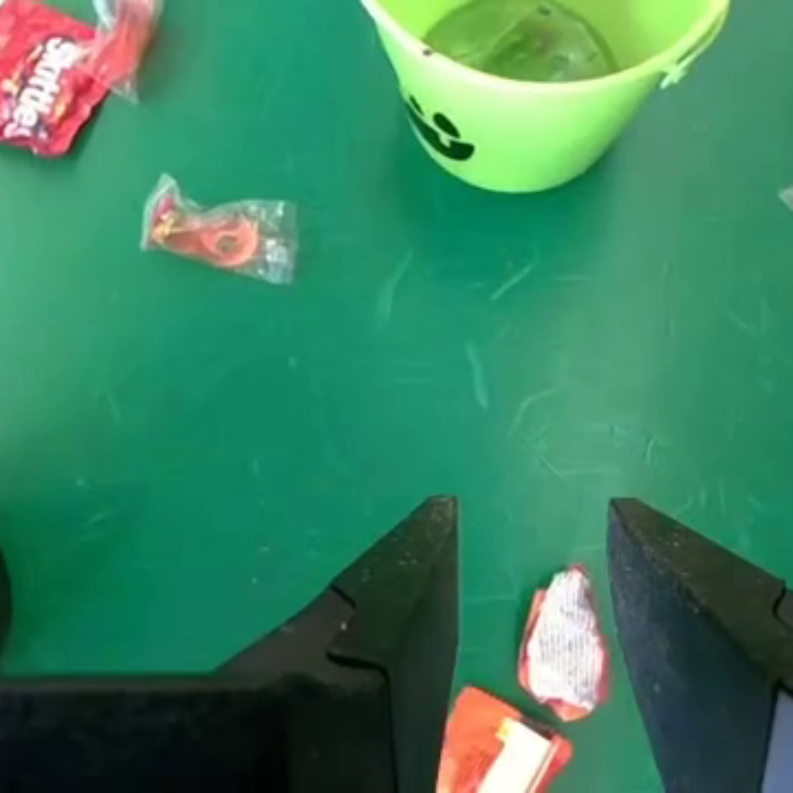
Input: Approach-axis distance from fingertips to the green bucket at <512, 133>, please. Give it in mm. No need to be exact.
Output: 197 mm ahead.
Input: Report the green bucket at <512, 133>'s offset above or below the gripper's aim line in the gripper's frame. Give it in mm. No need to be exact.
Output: Move 60 mm up.
